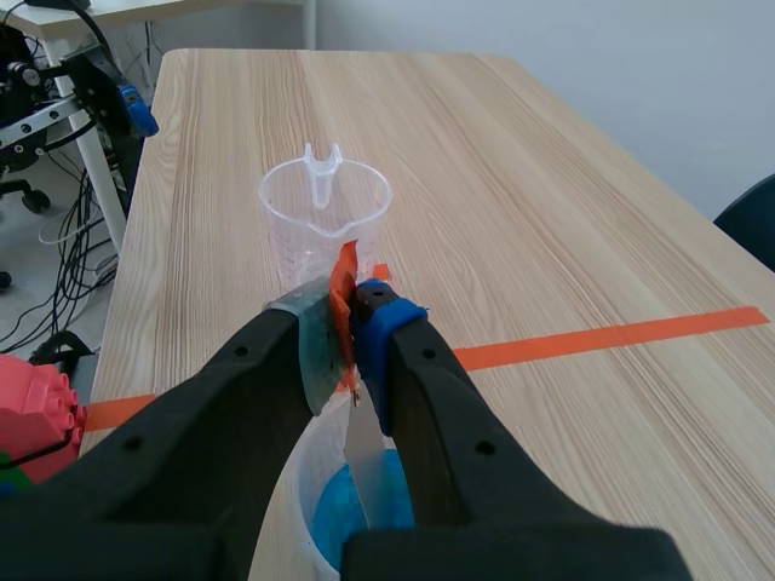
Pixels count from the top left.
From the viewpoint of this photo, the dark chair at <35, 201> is 1674mm away.
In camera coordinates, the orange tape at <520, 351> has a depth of 355mm.
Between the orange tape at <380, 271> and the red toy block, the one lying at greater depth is the orange tape.
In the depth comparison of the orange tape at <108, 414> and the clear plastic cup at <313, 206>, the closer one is the orange tape.
